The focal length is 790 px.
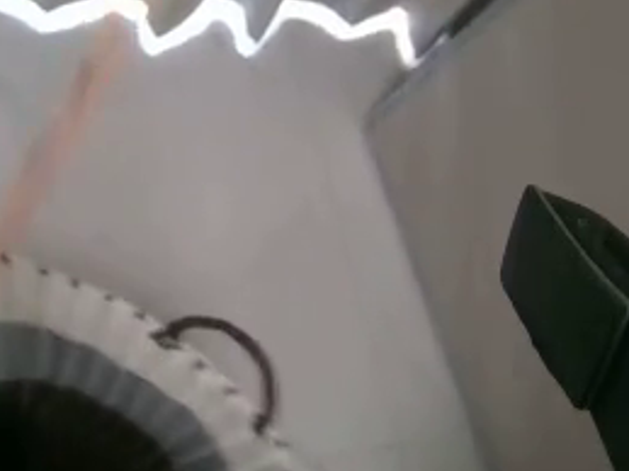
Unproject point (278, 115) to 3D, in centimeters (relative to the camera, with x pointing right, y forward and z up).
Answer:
(-7.5, 150.1, 22.7)

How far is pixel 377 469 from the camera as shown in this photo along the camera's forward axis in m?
1.29

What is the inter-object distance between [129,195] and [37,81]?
10.35 inches

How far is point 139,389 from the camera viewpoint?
0.91m

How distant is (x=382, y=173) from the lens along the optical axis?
154.7cm

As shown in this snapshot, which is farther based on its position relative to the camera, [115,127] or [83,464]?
[115,127]

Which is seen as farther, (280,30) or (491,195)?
(280,30)

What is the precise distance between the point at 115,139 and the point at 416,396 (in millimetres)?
675

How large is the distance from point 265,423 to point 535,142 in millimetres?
699

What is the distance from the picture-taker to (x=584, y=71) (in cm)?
120.4

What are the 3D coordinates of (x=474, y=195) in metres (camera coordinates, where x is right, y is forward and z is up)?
(0.254, 1.372, 0.066)

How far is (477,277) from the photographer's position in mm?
1371

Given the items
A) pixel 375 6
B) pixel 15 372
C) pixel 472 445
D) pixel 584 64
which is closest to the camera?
pixel 15 372

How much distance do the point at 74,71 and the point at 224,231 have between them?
0.40 metres

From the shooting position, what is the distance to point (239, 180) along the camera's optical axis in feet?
4.62

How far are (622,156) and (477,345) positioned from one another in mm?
391

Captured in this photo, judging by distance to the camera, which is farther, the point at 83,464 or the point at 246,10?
the point at 246,10

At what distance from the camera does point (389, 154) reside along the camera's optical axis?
5.020 feet

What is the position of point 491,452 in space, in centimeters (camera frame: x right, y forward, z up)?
(28.0, 136.5, -35.7)

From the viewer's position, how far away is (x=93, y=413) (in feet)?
3.26

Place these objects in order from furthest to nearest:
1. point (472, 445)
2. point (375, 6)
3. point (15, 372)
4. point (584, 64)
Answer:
point (375, 6) > point (472, 445) > point (584, 64) > point (15, 372)

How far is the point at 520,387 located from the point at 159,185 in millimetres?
667

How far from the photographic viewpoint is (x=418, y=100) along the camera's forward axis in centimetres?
147.7
